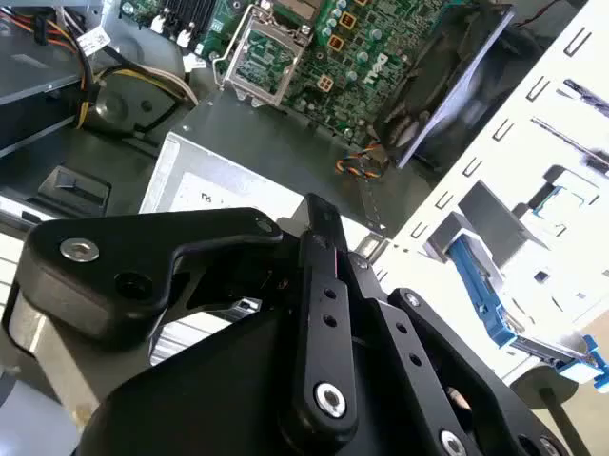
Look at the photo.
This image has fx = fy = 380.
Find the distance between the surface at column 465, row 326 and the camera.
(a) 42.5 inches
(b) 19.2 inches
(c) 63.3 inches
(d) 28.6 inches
b
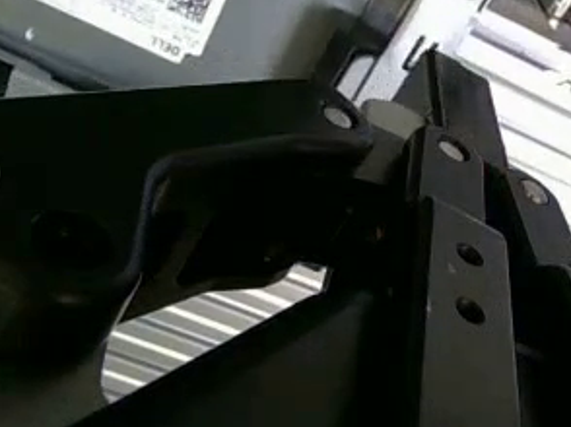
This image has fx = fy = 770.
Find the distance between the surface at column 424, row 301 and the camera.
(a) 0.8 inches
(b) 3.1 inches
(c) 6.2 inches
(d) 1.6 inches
b
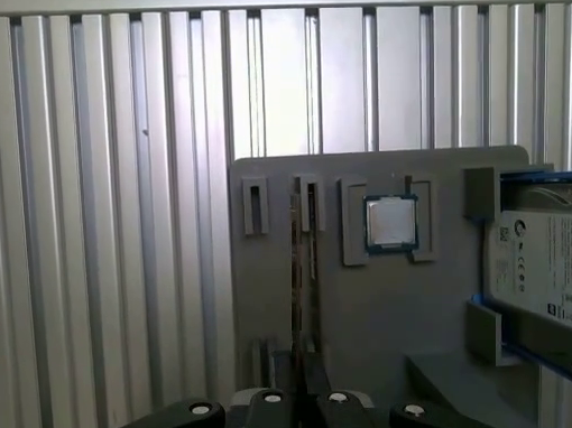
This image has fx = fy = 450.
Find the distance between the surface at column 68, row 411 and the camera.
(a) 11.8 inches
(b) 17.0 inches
a
